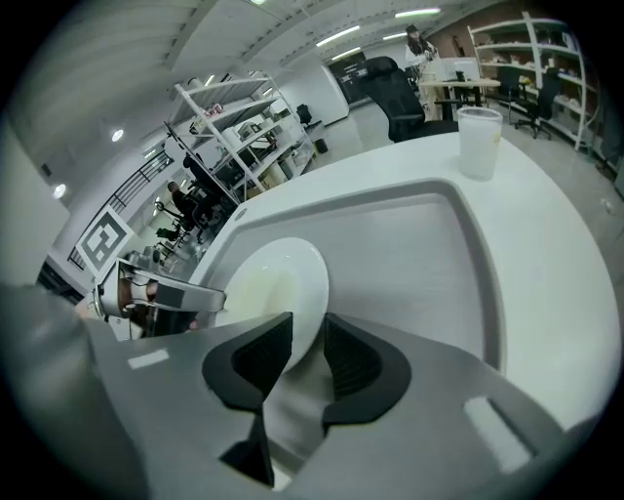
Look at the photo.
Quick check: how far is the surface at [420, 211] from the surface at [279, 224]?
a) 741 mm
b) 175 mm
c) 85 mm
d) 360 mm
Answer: b)
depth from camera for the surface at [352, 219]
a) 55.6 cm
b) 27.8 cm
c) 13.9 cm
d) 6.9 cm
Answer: c)
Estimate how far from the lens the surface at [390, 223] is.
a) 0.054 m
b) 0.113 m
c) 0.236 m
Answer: b)
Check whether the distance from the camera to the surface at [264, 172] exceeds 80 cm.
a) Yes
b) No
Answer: a)
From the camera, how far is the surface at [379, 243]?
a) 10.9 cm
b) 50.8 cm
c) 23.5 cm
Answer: a)
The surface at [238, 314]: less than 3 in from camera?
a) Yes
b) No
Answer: b)
